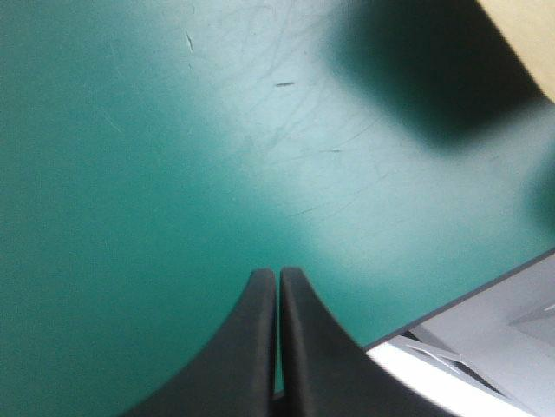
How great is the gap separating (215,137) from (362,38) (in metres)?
0.086

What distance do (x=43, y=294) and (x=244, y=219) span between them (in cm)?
10.2

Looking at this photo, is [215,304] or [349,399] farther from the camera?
[215,304]

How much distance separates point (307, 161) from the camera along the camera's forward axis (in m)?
0.209

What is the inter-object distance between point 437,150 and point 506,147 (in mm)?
33

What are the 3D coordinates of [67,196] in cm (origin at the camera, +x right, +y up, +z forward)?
(-9.9, -0.5, 20.7)

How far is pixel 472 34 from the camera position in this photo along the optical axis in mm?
211

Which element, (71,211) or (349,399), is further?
(71,211)

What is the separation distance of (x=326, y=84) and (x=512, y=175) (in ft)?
0.328

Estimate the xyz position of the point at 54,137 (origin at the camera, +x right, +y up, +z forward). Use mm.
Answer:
(-105, 24, 207)

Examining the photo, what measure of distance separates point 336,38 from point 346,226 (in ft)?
0.301

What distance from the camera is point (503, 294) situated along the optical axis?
0.221m

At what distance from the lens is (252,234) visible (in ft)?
0.686

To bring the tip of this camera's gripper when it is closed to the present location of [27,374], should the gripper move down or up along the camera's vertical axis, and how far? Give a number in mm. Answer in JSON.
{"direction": "down", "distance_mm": 59}

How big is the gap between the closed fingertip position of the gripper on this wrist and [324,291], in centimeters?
9.5

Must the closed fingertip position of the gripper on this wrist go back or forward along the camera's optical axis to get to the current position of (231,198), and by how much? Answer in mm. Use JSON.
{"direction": "forward", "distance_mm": 89}

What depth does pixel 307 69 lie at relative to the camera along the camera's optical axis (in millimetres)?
209

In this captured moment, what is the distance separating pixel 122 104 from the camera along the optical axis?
0.207 m

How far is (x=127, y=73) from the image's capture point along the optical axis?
20.7cm

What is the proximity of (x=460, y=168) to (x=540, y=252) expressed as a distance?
5.7cm

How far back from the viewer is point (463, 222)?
210mm

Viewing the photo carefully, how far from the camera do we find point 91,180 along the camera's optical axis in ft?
0.681

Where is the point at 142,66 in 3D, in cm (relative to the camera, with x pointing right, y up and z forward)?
(-6.3, 5.8, 20.8)

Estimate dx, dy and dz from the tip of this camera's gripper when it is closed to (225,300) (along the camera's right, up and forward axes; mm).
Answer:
(-26, -24, 90)

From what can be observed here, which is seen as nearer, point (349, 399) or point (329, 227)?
point (349, 399)
